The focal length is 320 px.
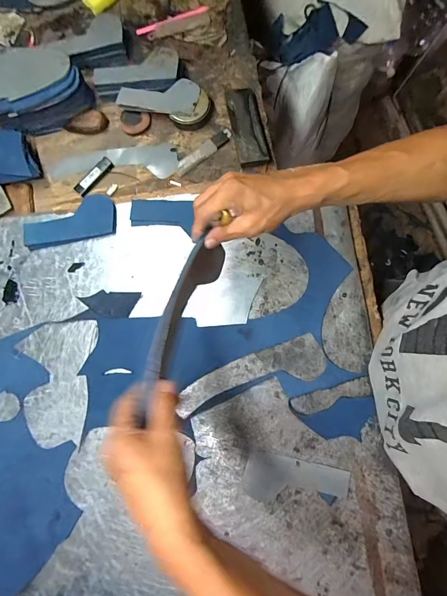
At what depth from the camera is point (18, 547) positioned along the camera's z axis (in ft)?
1.450

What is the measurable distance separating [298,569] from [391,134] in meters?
1.676

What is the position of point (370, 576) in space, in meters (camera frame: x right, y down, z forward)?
(0.197, 0.372, 0.414)

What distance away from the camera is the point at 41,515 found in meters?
0.457

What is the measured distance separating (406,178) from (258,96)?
37.1 cm

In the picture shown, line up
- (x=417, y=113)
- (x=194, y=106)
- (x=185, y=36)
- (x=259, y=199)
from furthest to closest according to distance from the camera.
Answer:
(x=417, y=113) > (x=185, y=36) > (x=194, y=106) > (x=259, y=199)

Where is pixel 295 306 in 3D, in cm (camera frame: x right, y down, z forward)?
(11.2, 1.4, 48.6)

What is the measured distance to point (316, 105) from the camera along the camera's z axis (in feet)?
2.658

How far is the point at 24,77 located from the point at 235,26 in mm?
396

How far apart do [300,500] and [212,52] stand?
799mm

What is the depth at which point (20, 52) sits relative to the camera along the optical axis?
0.546m

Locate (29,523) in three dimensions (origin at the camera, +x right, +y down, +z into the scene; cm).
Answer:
(-26.0, 30.5, 45.2)

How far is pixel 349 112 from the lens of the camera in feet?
3.833

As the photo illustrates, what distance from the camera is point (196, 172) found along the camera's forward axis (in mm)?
566

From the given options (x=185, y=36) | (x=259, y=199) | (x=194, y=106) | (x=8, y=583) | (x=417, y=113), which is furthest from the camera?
(x=417, y=113)

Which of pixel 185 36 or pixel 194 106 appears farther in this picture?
pixel 185 36

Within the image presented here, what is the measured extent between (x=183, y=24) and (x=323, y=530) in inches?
35.71

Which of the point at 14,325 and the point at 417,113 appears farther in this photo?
the point at 417,113

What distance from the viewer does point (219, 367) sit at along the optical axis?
0.483 metres

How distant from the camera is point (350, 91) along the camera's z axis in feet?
3.514

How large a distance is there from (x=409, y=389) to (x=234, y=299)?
0.866ft

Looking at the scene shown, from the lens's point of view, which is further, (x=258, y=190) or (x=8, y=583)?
(x=8, y=583)

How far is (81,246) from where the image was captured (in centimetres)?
53.8
